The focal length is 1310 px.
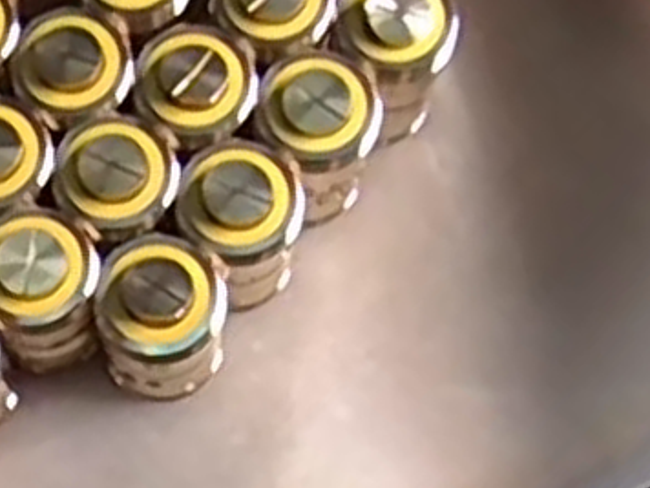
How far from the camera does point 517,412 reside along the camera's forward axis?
1.480 feet

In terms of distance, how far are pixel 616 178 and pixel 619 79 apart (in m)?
0.036

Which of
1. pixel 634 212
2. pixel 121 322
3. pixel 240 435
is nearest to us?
pixel 121 322

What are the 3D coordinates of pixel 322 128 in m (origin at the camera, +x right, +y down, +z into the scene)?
(-0.001, -0.035, 0.411)

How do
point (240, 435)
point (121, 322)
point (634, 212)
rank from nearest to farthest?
point (121, 322), point (240, 435), point (634, 212)

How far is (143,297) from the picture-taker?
38.6cm

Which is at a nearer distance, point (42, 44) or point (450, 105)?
point (42, 44)

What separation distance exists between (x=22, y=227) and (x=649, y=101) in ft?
0.753

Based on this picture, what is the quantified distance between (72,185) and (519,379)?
6.58 inches

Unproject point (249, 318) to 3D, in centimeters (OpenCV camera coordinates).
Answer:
(-2.6, 2.6, 45.6)

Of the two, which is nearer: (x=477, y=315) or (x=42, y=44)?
(x=42, y=44)

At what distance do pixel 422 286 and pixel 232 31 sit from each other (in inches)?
4.36

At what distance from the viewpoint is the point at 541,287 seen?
1.539 feet

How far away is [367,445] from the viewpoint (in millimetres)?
440

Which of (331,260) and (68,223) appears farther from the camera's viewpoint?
(331,260)

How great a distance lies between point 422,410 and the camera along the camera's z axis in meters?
0.446

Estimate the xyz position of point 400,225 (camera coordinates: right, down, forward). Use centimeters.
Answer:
(2.6, -0.6, 46.9)

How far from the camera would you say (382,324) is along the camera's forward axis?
456 millimetres

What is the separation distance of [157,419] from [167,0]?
0.140 metres

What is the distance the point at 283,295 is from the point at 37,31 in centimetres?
12.4

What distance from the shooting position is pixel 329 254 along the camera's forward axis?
46.4cm

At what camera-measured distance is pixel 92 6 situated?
16.57 inches

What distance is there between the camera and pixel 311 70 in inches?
16.23
